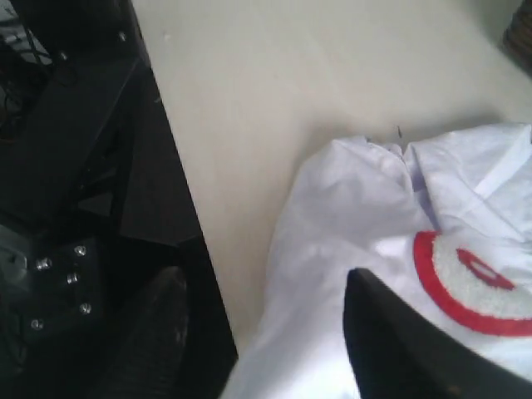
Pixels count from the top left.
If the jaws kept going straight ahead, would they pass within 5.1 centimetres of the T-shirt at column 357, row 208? no
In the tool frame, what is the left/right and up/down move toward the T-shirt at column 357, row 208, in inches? Go 3.0 inches right and 2.4 inches down.
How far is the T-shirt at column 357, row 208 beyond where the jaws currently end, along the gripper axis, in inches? 7.8 inches more.
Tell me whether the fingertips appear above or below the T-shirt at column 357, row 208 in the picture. The fingertips appear below the T-shirt at column 357, row 208 in the picture.
